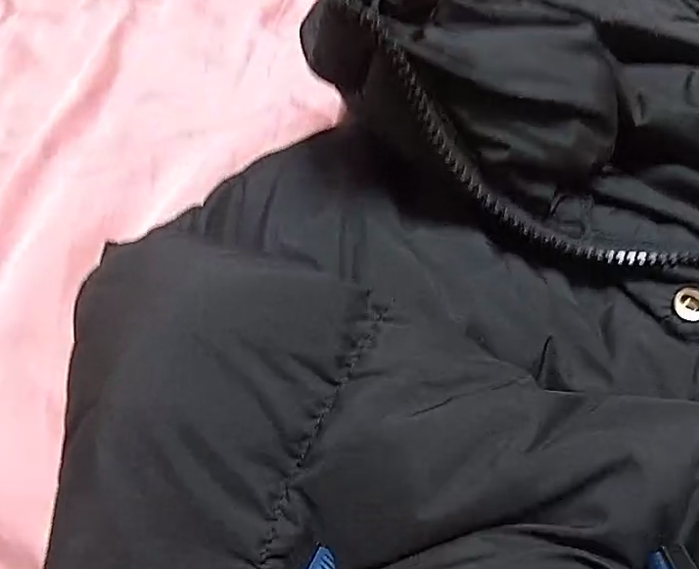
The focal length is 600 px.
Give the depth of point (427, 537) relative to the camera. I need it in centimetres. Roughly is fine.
around 10 cm
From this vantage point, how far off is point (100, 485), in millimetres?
around 118 mm
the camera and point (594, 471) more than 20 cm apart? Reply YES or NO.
NO
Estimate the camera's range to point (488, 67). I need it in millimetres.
around 161 mm
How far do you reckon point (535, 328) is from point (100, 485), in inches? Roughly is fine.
around 4 in
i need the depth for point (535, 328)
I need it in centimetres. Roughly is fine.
around 15 cm
